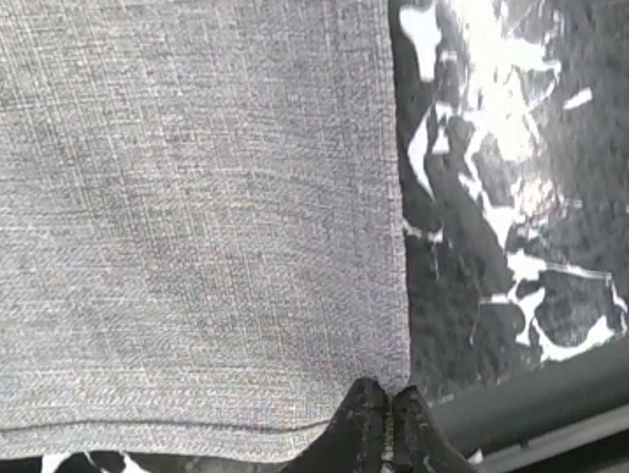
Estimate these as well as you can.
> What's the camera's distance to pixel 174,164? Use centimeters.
15.0 cm
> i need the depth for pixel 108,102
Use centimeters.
14.6 cm
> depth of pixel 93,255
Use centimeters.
15.8 cm
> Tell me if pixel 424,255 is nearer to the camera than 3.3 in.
No
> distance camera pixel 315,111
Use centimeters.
14.3 cm
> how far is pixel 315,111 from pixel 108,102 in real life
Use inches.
1.6 in
